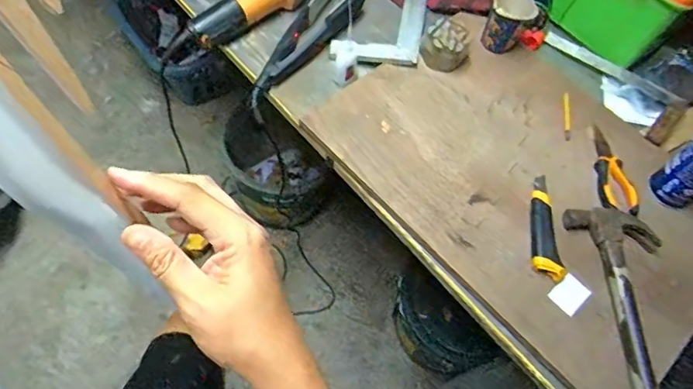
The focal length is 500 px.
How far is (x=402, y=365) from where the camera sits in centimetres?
131.9

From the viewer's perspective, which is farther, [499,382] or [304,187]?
[304,187]

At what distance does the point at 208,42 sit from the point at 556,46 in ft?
2.022

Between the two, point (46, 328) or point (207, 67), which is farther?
point (207, 67)

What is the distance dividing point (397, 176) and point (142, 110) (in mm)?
1181

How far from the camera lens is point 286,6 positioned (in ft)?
2.828

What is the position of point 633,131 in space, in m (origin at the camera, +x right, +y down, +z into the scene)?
(0.470, -0.103, 0.820)

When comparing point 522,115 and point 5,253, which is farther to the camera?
point 5,253

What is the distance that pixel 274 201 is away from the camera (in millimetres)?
1479

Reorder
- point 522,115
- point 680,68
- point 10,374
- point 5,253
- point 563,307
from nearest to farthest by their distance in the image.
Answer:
point 563,307
point 522,115
point 680,68
point 10,374
point 5,253

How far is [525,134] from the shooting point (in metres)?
0.790

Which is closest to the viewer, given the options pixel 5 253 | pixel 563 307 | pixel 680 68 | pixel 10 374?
pixel 563 307

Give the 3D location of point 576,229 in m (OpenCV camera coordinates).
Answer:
(0.327, 0.050, 0.712)

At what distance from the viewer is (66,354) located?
1.270 m

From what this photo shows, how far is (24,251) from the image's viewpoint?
1.386 metres

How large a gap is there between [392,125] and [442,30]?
0.187m

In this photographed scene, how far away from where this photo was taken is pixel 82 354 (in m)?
1.287

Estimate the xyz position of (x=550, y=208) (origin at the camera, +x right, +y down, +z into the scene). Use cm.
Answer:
(29.5, 2.0, 72.3)

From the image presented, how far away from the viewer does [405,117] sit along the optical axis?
0.786m

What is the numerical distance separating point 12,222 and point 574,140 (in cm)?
139.8

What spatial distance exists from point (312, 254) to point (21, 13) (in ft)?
4.002

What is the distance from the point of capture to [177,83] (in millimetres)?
1530
